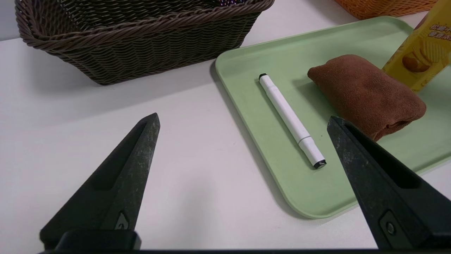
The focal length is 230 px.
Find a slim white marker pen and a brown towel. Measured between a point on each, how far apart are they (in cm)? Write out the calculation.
Slim white marker pen: at (304, 140), depth ≈ 26.6 cm
Brown towel: at (373, 101), depth ≈ 26.0 cm
Offset in the image plane ≈ 9.1 cm
Depth offset = 26.6 − 26.0 = 0.6 cm
Total distance = √(offset in the image plane² + depth offset²) = √(9.1² + 0.6²) = 9.1 cm
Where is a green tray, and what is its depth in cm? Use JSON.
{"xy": [317, 191], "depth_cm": 24.7}
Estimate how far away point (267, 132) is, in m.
0.287
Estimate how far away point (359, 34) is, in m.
0.410
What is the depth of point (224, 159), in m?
0.268
